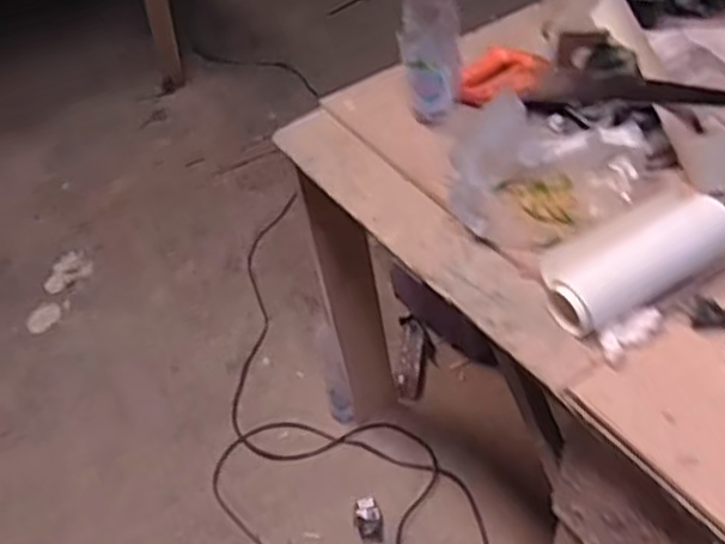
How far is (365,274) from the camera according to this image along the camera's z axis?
5.232 feet

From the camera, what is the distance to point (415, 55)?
1.164 m

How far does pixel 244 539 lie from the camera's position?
169.6 cm

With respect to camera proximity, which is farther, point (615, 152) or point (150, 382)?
point (150, 382)

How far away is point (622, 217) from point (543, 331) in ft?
0.743

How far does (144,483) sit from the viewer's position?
1812 mm

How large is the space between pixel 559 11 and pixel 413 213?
1.732 feet

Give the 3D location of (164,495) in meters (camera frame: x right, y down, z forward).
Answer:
(-0.445, 0.503, 1.787)

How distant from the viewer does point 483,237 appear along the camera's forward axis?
1.060 m

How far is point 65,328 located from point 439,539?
3.896ft

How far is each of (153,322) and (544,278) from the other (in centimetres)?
144.4

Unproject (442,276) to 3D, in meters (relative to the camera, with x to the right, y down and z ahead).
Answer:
(0.105, 0.005, 1.025)

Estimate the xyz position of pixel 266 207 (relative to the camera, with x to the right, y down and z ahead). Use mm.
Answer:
(-302, -202, 2494)

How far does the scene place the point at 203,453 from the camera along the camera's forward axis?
6.100 feet

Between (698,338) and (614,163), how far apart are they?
0.290 meters

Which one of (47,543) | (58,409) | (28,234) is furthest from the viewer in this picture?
(28,234)

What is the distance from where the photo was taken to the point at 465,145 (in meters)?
1.109

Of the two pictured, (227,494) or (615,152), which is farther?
(227,494)

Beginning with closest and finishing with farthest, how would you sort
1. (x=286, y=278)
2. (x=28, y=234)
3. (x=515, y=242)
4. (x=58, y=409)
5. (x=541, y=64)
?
(x=515, y=242) < (x=541, y=64) < (x=58, y=409) < (x=286, y=278) < (x=28, y=234)

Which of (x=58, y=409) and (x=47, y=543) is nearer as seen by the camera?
(x=47, y=543)

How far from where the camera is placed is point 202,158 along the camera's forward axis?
2750 millimetres

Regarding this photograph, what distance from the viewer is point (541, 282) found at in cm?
98.6

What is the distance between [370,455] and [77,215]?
1.373 meters
